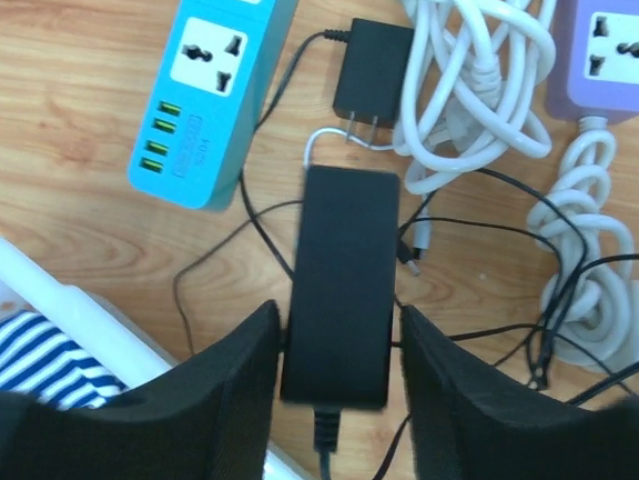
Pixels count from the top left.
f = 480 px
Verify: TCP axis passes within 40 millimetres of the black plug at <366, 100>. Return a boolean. true
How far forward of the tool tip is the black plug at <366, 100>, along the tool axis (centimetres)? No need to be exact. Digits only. 14
